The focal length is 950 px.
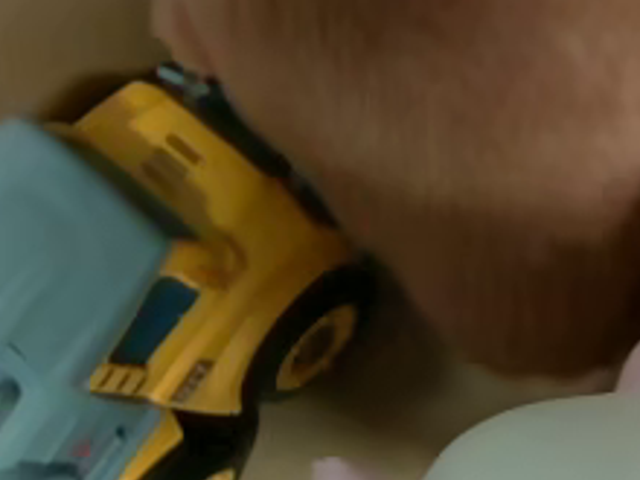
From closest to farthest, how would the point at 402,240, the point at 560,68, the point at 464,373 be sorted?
the point at 560,68 → the point at 402,240 → the point at 464,373

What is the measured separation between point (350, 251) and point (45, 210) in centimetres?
5.2

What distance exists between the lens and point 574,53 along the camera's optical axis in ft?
0.380

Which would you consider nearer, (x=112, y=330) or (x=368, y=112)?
(x=368, y=112)

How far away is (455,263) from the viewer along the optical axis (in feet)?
0.441

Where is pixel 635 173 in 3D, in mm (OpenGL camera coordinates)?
(41, 9, -118)

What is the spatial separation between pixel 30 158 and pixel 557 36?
90 millimetres

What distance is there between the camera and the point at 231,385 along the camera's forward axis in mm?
175

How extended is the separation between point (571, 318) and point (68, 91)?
4.14 inches

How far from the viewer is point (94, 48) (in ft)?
0.604

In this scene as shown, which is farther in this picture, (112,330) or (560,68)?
(112,330)

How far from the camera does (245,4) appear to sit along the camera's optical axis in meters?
0.139

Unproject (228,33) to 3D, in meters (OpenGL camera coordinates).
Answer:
(-0.012, 0.029, -0.143)

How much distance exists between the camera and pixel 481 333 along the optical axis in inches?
5.53

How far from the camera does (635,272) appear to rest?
0.127m

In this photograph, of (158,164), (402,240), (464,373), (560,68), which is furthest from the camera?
(464,373)

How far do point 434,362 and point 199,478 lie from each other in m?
0.053

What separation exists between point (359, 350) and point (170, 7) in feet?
0.270

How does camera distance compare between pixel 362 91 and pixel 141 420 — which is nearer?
pixel 362 91

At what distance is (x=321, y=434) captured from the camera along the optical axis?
0.205m

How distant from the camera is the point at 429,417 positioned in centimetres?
19.6

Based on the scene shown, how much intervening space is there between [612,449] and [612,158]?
0.046m

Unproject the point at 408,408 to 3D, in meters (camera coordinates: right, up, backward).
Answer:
(0.019, -0.036, -0.198)
